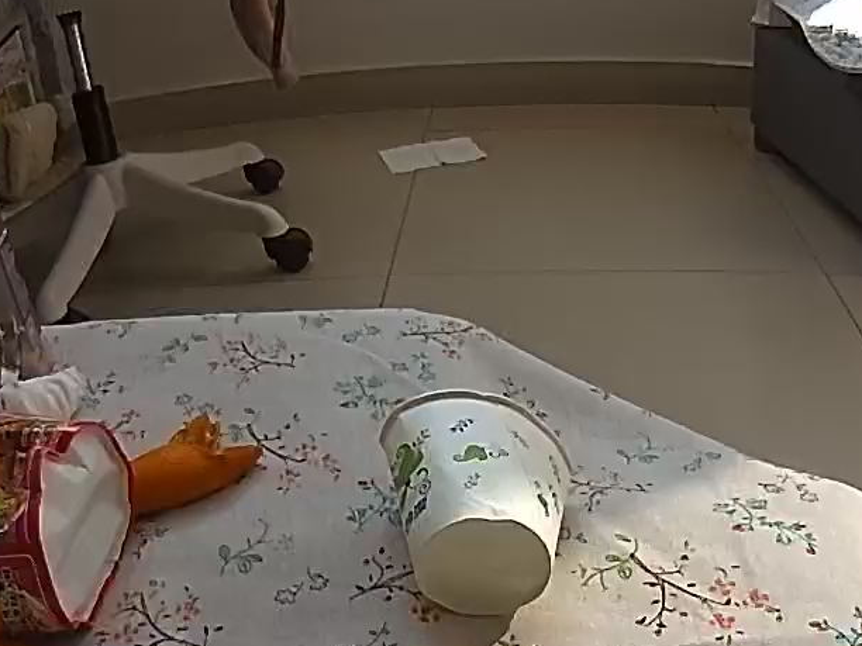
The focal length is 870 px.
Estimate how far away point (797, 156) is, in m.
1.246
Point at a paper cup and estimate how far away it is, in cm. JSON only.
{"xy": [482, 475], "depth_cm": 32.6}
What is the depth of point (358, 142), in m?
1.565
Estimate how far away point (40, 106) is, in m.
1.588
